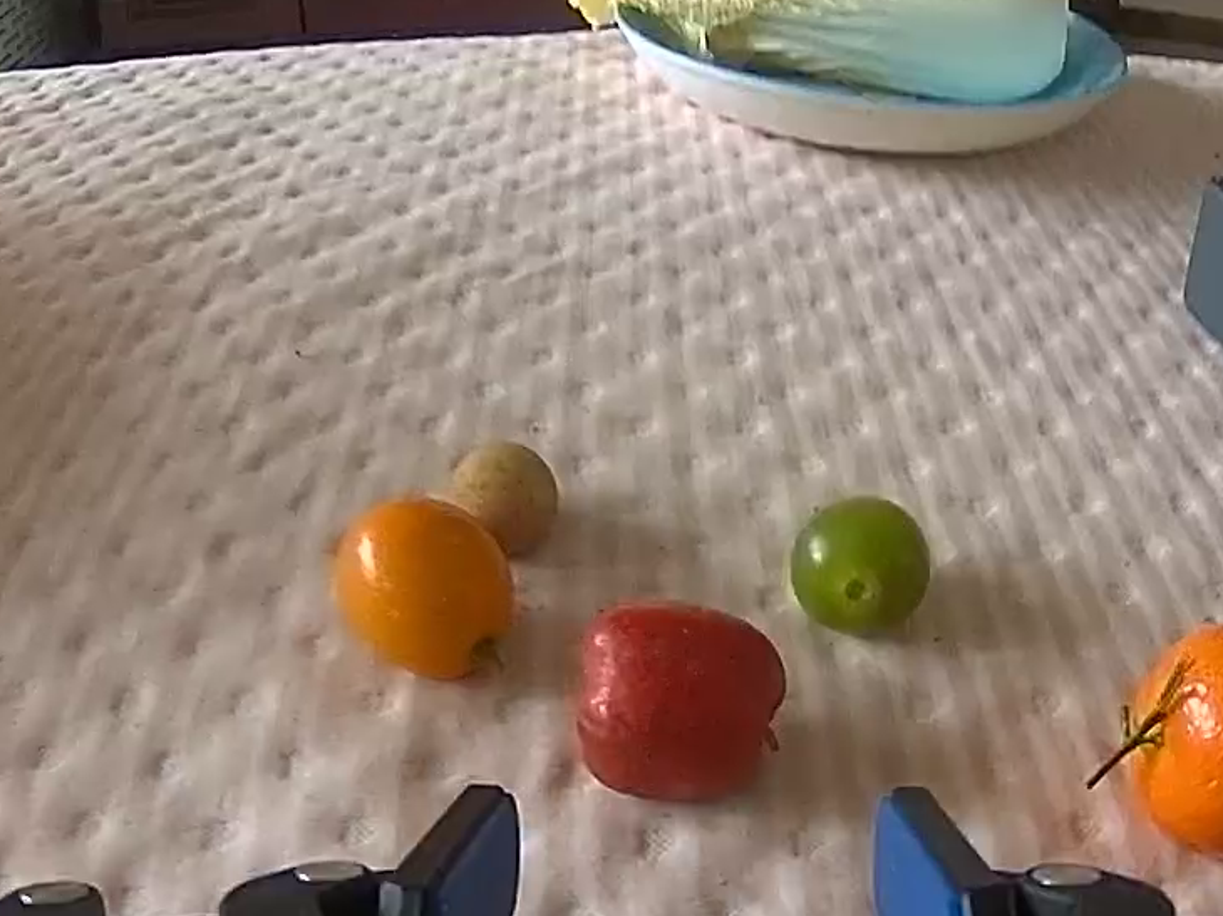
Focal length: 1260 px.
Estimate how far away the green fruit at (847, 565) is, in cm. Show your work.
Actual size ~ 2.7 cm
Opposite edges: (791, 565), (930, 565)
Apparent size = 930 - 791 = 139 px
Distance = focal length * actual size / apparent size = 1260 * 2.7 / 139 = 24.5 cm
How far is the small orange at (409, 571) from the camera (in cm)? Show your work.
Actual size ~ 3.3 cm
Opposite edges: (352, 522), (489, 640)
Apparent size = sqrt((489 - 352)**2 + (640 - 522)**2) = 181 px
Distance = focal length * actual size / apparent size = 1260 * 3.3 / 181 = 23.0 cm
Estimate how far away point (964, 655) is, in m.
0.24
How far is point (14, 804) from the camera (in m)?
0.20
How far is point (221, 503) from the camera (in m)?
0.27
